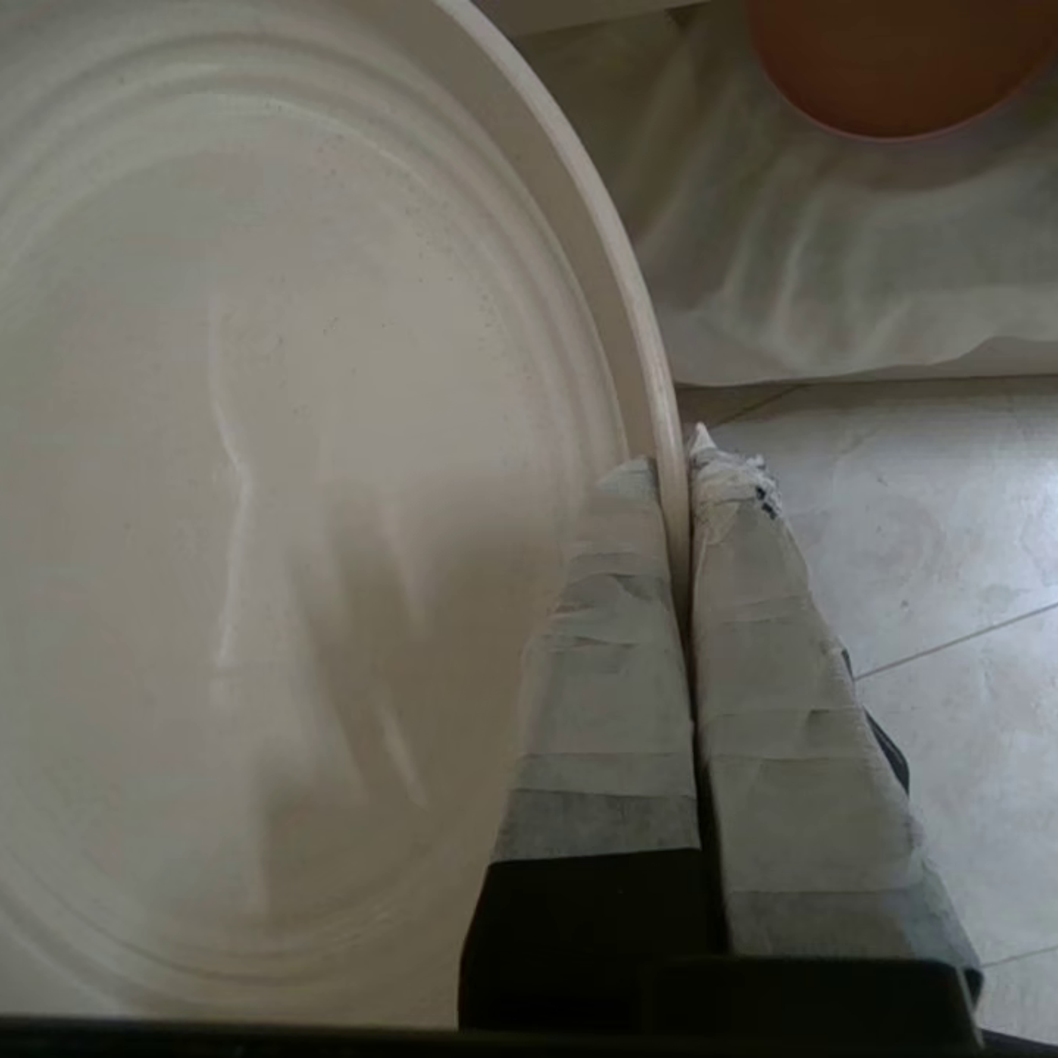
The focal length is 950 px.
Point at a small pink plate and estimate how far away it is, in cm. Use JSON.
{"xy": [902, 53], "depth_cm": 57.4}
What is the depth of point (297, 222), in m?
0.164
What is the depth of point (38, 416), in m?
0.183
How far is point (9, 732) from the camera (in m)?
0.185
